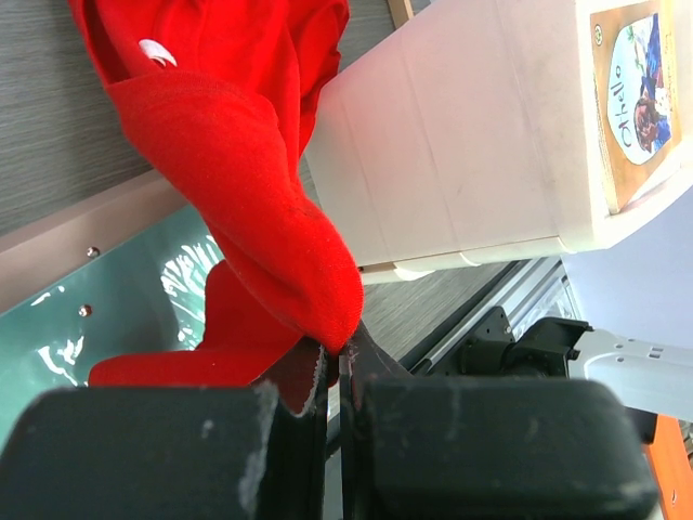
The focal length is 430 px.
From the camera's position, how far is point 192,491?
0.03 m

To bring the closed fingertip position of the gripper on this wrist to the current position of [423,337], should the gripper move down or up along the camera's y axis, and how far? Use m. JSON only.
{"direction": "down", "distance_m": 0.072}

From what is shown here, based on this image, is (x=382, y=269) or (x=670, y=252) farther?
(x=670, y=252)

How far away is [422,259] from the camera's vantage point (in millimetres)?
362

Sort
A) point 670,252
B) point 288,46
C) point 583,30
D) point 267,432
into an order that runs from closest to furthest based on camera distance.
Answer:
1. point 267,432
2. point 583,30
3. point 288,46
4. point 670,252

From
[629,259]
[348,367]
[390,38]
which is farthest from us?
[629,259]

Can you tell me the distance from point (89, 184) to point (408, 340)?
354 millimetres

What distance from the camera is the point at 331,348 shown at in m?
0.11

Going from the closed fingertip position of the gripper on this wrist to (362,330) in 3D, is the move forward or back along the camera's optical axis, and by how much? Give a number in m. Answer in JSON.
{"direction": "back", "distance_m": 0.029}

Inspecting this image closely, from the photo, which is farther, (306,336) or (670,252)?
(670,252)

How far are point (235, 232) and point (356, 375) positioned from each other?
7.8 centimetres

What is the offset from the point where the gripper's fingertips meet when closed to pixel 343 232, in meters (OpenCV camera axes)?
(0.000, -0.048, 0.277)

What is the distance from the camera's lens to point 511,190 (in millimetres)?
280

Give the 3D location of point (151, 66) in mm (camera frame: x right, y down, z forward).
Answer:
(-122, -121, 261)

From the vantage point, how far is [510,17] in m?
0.25

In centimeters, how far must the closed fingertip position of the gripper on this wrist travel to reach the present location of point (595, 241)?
19.0

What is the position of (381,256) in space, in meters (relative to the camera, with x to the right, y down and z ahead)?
(0.032, -0.006, 0.395)

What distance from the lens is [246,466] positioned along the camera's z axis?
1.18 inches

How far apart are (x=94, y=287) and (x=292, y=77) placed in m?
0.22

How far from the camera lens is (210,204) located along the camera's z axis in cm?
15.2

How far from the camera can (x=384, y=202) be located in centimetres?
37.0

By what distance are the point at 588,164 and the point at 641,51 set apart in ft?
0.54

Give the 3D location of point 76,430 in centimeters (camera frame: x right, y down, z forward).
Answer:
(-2.0, 1.2, 3.1)

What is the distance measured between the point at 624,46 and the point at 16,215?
0.44 m

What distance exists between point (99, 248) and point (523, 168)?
0.965 feet

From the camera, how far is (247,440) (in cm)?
3.1
